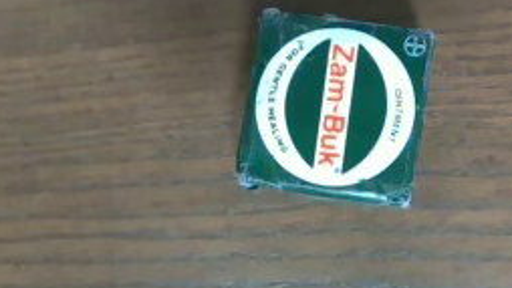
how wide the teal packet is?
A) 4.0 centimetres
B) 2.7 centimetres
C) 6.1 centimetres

C

